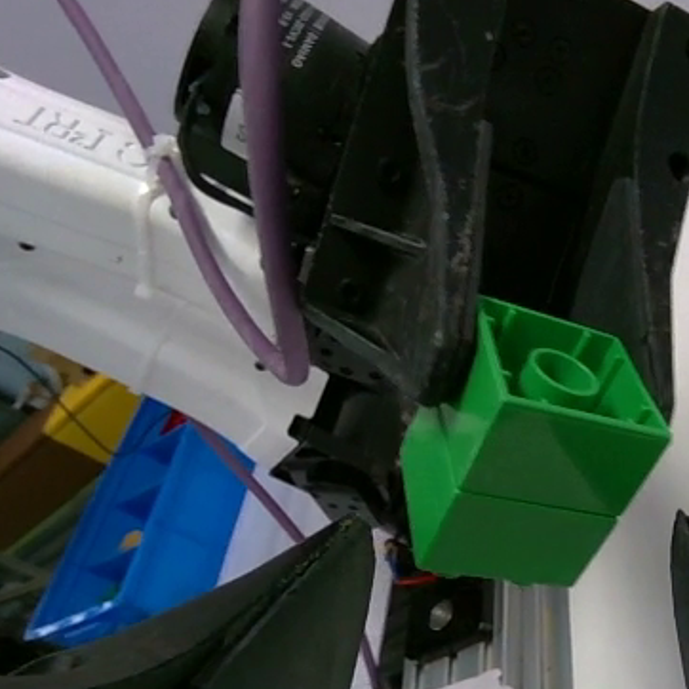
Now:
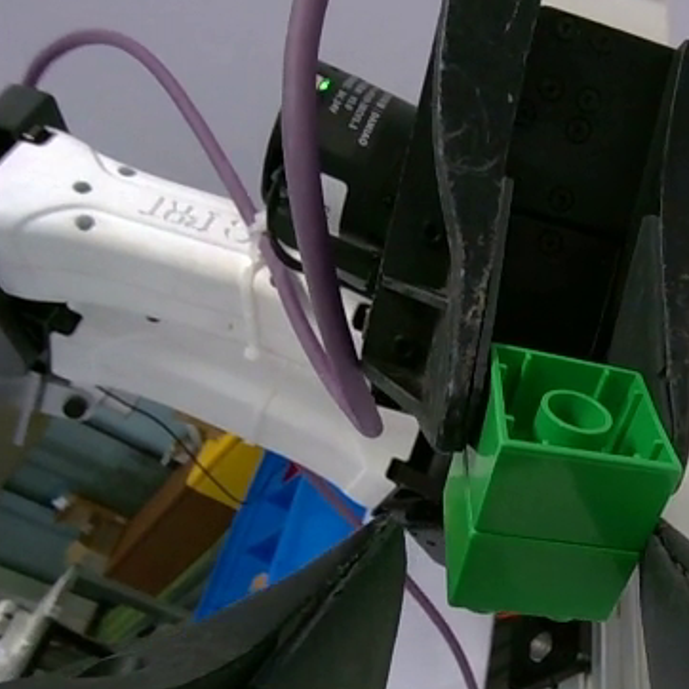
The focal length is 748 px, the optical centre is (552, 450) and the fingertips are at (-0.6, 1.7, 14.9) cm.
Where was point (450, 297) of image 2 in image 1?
[428, 242]
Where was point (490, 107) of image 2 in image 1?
[467, 43]
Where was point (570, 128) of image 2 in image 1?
[539, 78]
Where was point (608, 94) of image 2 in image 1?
[580, 47]
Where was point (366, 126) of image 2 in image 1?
[302, 47]
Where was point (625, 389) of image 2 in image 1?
[602, 352]
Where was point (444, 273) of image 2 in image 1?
[403, 216]
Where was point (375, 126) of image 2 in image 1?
[312, 48]
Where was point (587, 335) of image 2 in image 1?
[540, 296]
